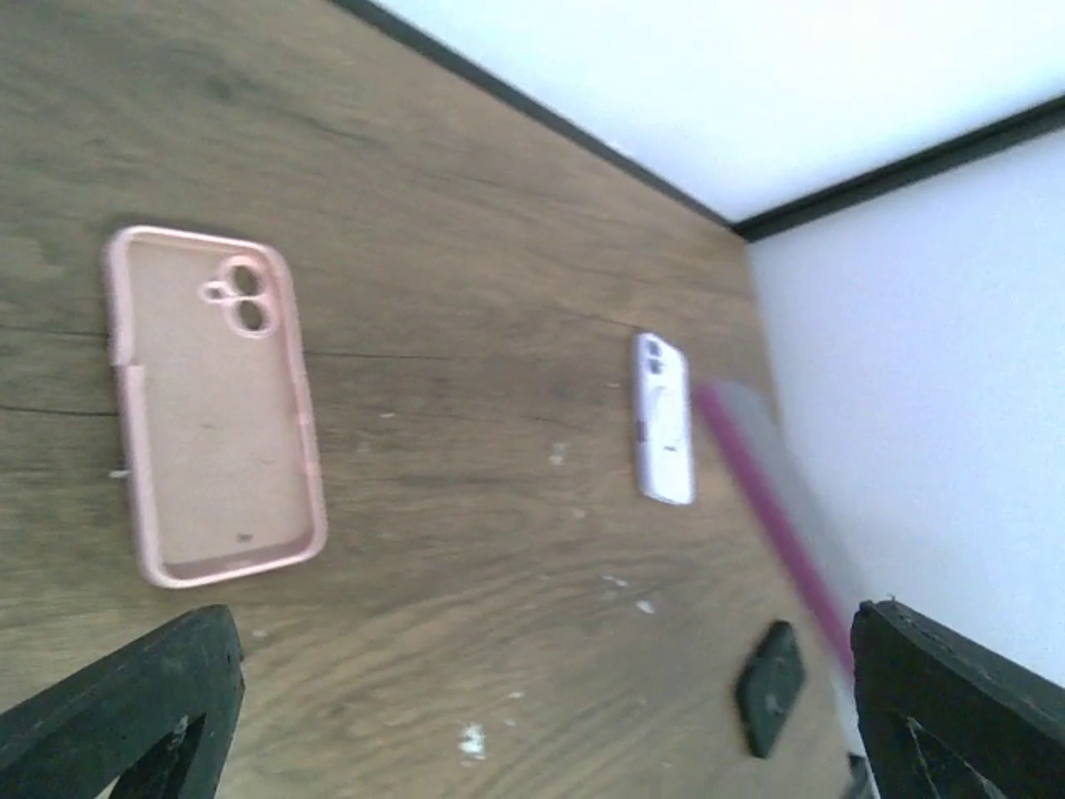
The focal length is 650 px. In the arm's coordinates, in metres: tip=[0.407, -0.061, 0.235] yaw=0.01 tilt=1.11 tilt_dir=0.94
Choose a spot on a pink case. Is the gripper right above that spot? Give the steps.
Pink case: at (227, 500)
Spot straight below the gripper: (64, 650)
Offset right in the picture ≈ 0.048 m
Offset up in the picture ≈ 0.063 m
Picture right, in the arm's axes = (cos(yaw), sin(yaw)) = (cos(0.01), sin(0.01)) = (1.000, 0.010)
Picture up, in the arm's axes = (-sin(yaw), cos(yaw)) = (-0.010, 1.000)
Move = offset right × picture right + offset up × picture up = 0.048 × (1.000, 0.010) + 0.063 × (-0.010, 1.000) = (0.047, 0.063) m
Goal = tip + move = (0.407, -0.061) + (0.047, 0.063) = (0.454, 0.002) m
Distance to move = √(0.047² + 0.063²) = 0.079 m
Lined up (within 0.02 m)? 0.079 ≥ 0.02, so no
